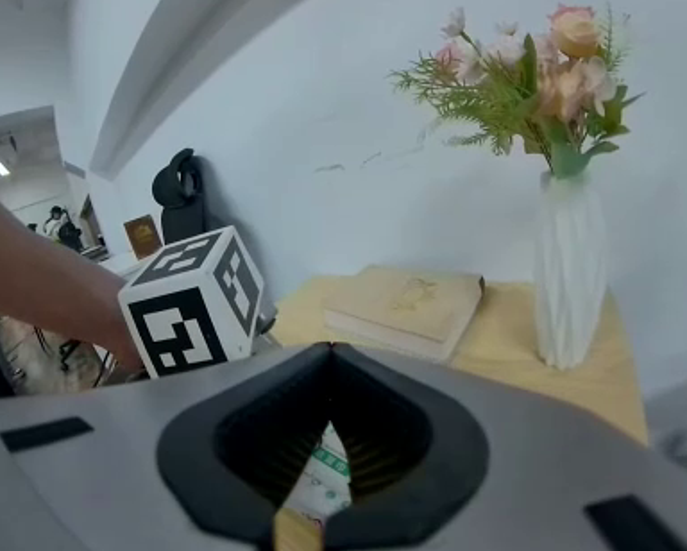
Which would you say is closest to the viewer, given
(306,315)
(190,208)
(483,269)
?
(483,269)

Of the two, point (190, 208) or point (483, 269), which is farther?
point (190, 208)

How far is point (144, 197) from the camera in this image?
1.302 metres

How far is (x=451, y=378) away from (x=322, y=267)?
58.6cm

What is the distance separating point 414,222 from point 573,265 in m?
0.300

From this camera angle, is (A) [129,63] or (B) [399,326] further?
(A) [129,63]

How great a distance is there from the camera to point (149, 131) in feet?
3.066

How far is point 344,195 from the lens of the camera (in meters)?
0.528

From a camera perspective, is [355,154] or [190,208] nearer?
[355,154]

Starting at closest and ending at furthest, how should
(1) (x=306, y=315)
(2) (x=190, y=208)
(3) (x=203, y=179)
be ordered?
(1) (x=306, y=315) → (2) (x=190, y=208) → (3) (x=203, y=179)

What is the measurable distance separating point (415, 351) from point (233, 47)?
29.82 inches

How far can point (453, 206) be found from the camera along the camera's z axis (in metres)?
0.415

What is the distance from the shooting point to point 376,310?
0.399 metres

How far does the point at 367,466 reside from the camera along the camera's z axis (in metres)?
0.097

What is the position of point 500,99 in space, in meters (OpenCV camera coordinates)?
(0.113, -0.120, 0.150)

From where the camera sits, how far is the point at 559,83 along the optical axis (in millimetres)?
121

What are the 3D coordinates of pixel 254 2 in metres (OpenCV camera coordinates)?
(-0.201, -0.590, 0.392)

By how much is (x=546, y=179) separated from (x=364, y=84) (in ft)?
1.123

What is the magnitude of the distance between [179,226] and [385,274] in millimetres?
683

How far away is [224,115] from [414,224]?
1.917ft

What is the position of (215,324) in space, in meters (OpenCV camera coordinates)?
(-0.069, 0.029, 0.142)

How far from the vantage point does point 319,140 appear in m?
0.493

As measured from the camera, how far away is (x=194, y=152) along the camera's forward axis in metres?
0.781
